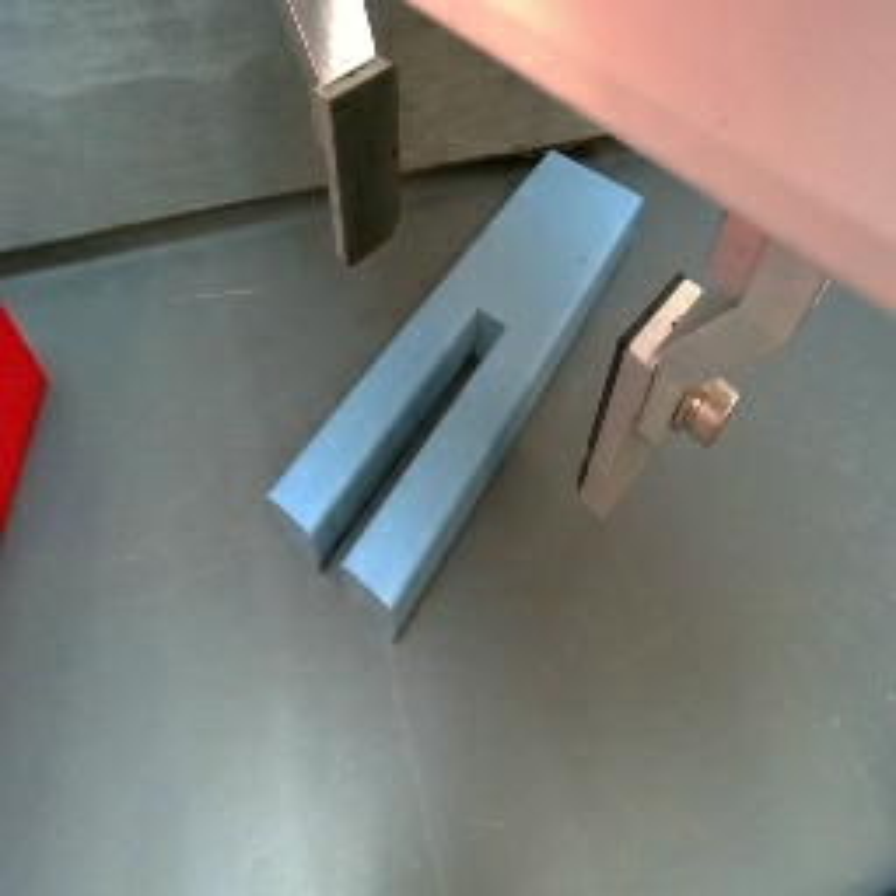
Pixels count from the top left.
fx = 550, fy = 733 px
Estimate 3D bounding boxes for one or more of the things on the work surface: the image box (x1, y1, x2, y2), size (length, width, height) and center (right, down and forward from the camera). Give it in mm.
- blue fork-shaped block: [270, 154, 640, 634], [146, 41, 15], [13, -23, 173] mm

